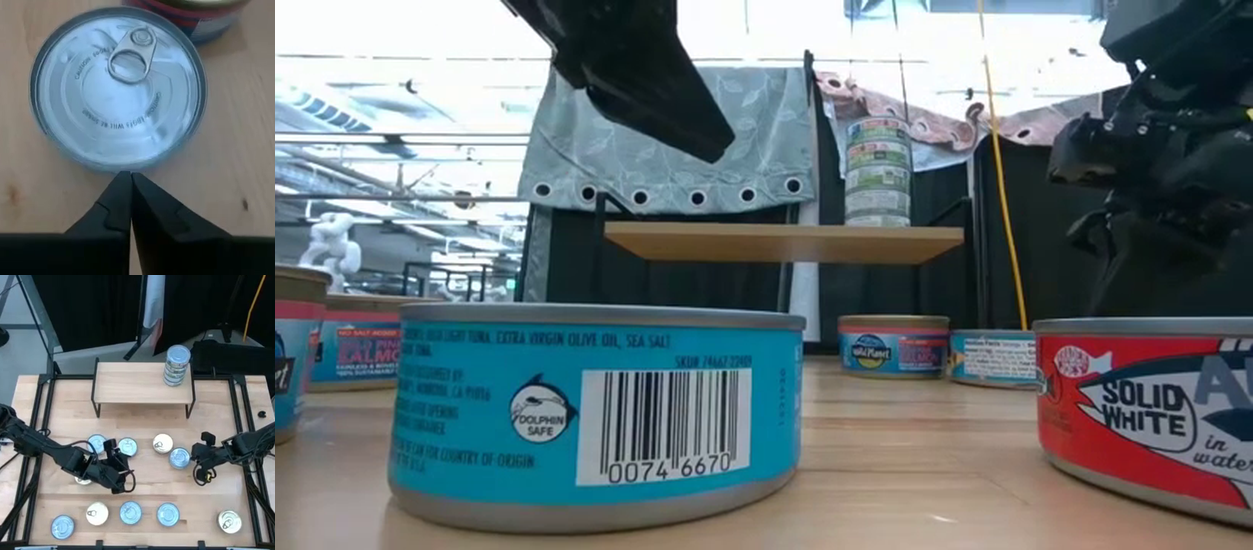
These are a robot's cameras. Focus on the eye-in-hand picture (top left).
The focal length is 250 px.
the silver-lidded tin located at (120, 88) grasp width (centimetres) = 8
